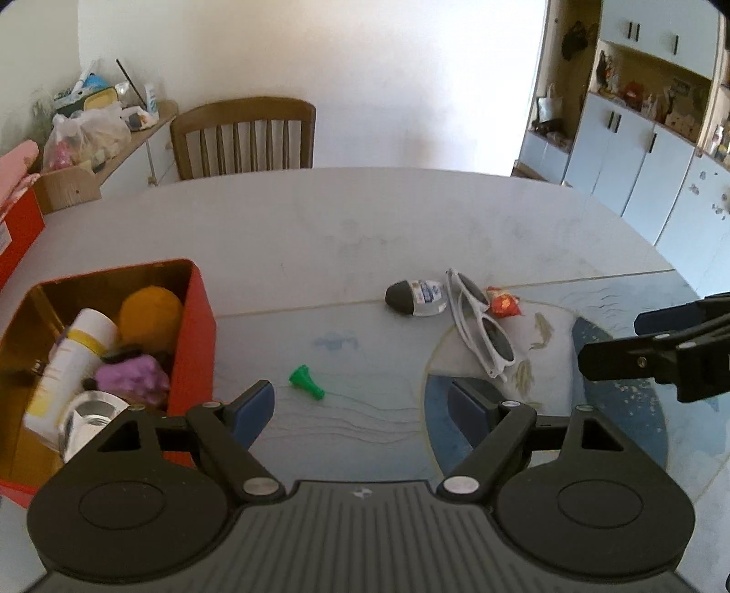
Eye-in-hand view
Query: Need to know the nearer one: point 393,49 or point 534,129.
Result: point 393,49
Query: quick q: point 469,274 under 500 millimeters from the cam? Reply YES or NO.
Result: YES
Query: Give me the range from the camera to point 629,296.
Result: about 339 millimeters
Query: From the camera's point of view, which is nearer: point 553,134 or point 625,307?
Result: point 625,307
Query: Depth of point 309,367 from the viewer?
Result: about 246 millimeters
